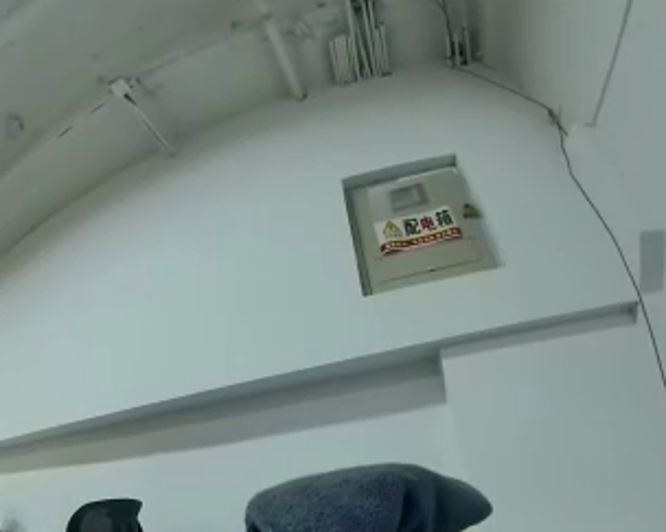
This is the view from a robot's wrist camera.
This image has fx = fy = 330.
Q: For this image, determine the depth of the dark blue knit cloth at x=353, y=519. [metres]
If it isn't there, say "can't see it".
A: ~0.07 m
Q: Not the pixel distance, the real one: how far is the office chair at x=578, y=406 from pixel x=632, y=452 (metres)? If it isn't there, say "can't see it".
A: can't see it
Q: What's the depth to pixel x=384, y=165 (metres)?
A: ~1.36 m
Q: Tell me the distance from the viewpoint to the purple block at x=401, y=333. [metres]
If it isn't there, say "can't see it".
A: can't see it
